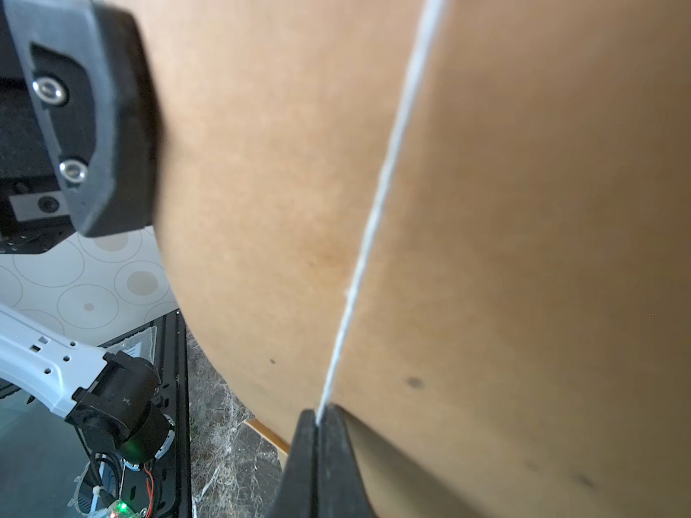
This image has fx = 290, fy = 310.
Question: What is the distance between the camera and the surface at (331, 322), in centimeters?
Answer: 6.9cm

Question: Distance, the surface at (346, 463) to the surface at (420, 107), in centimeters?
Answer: 7.0cm

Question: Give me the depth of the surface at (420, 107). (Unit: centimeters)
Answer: 4.0cm

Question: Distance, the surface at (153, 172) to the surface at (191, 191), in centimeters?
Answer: 1.2cm

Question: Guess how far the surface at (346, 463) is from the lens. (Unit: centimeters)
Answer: 6.8cm

